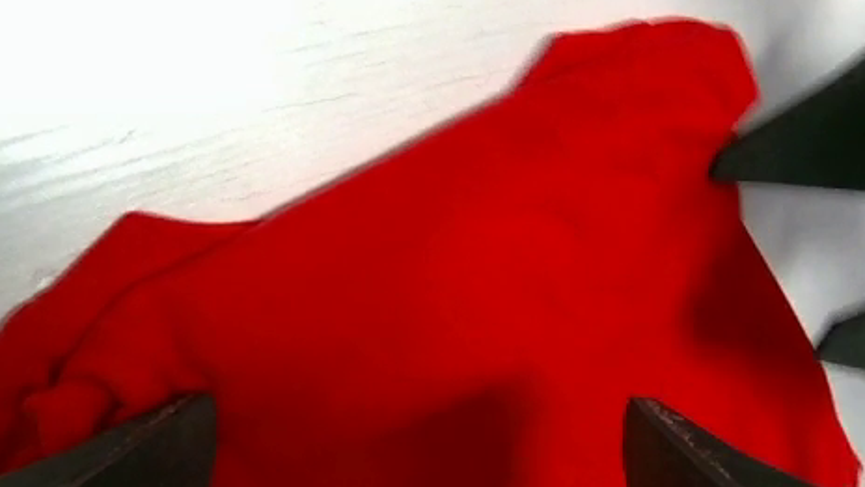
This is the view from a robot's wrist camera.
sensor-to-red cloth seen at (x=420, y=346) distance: 17.4 cm
